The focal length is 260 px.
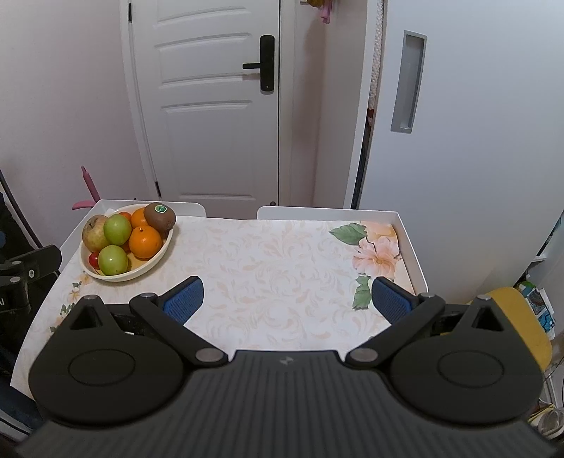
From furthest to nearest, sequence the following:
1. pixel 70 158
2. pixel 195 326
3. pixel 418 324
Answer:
pixel 70 158, pixel 195 326, pixel 418 324

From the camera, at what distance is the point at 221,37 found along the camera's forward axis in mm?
979

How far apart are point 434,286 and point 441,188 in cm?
40.6

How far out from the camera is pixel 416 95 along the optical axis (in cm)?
40.6

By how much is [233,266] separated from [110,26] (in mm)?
1334

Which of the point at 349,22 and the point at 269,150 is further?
the point at 269,150

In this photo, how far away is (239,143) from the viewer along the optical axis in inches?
51.87

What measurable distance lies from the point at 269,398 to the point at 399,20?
1.647 ft

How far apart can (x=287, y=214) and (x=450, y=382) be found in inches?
17.94

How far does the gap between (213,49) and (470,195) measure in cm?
118.7

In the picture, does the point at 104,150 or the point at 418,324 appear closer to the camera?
the point at 418,324

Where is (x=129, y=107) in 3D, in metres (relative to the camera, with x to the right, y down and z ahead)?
(-0.857, -0.600, 1.164)

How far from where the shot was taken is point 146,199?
4.841 feet

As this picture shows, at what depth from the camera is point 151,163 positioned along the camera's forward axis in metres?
1.393

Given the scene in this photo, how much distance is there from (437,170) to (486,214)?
25.0 cm

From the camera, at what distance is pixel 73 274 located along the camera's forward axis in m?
0.359

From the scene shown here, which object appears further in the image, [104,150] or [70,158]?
[104,150]

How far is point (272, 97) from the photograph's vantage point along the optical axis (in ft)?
3.807

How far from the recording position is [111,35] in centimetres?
83.1

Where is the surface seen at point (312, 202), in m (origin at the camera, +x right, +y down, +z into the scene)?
(0.155, -0.083, 1.506)

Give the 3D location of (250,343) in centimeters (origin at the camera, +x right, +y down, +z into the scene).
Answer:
(-4.7, 16.5, 31.1)

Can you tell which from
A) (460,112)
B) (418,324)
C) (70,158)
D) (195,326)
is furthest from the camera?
(70,158)

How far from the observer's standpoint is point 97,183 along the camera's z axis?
0.990 m
